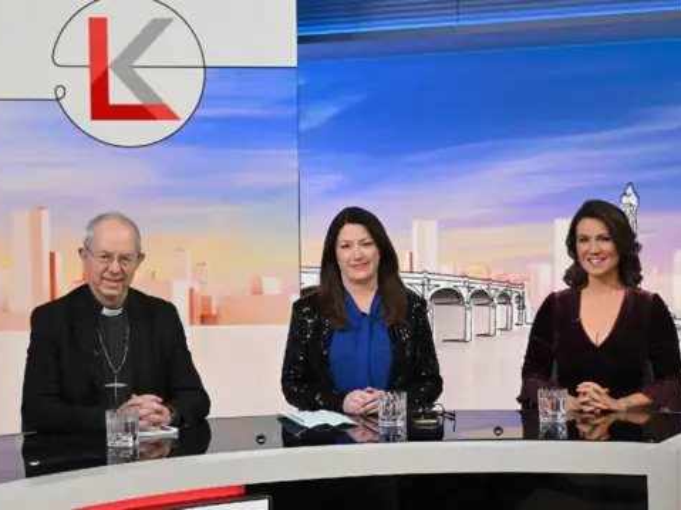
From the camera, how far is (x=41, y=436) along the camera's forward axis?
2600 millimetres

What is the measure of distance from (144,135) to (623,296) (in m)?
1.73

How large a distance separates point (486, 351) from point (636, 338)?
230cm

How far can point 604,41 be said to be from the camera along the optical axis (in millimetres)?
5086

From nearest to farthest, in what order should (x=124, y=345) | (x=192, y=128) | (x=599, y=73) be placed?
(x=124, y=345) < (x=192, y=128) < (x=599, y=73)

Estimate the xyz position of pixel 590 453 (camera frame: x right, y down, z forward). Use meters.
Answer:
(0.58, 0.46, 2.43)

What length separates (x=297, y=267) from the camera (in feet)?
12.8

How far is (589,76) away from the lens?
514 cm

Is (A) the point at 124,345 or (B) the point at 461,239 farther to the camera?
(B) the point at 461,239

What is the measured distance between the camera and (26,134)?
3674 mm

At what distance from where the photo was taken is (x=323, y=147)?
210 inches

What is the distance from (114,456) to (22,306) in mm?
1615

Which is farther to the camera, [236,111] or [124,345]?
[236,111]

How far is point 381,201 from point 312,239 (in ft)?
1.34

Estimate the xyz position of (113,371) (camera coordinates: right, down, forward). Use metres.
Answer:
(-0.66, 0.34, 3.06)

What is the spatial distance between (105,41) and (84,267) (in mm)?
797

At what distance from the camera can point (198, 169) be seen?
12.4ft

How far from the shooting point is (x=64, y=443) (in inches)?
97.0

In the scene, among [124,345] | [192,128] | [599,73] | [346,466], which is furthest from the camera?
[599,73]

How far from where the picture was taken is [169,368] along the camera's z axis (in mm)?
3125

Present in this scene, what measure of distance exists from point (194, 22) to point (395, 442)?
1859 mm

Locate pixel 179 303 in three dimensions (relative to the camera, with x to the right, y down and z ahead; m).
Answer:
(-0.59, 0.18, 3.85)

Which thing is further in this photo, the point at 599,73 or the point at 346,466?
the point at 599,73
